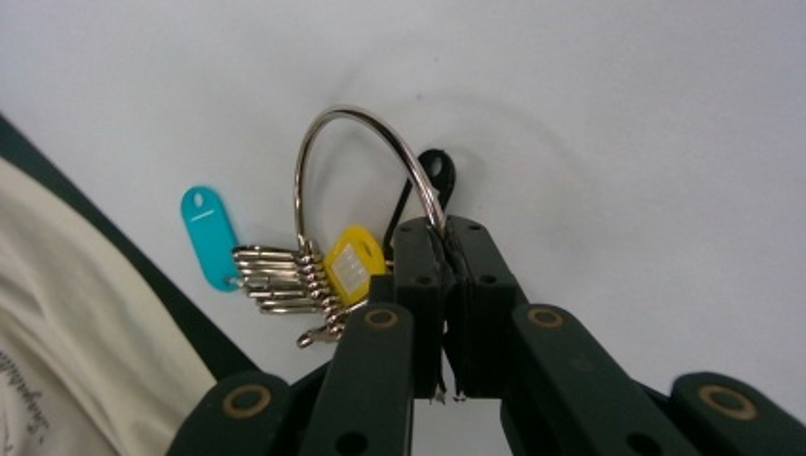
Prompt: What sign is the teal tag at (210, 234)'s horizontal offset from centre if rightward counts as positive, negative or positive?
A: positive
B: negative
Response: B

Prompt: If the teal tag at (210, 234) were pushed straight toward the yellow tag at (354, 265), which way would it move from the camera's view, left or right?
A: right
B: left
Response: A

